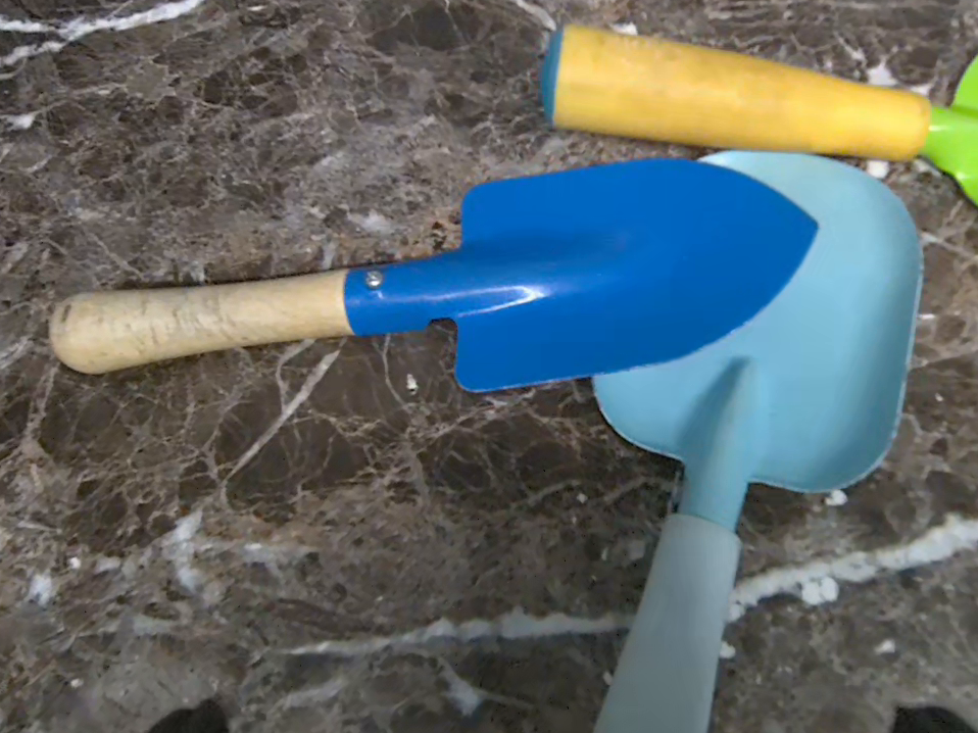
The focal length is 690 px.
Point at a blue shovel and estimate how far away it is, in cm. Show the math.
Position in the image: (609, 266)
Endpoints: (56, 352), (812, 238)
Span in pixels = sqrt((812 - 56)^2 + (352 - 238)^2) = 765 px
Physical span ≈ 20.6 cm
Depth = focal length * physical span / span in pixels = 690 * 20.6 / 765 = 18.6 cm
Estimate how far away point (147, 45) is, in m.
0.255
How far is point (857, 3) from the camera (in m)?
0.214
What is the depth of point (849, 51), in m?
0.208
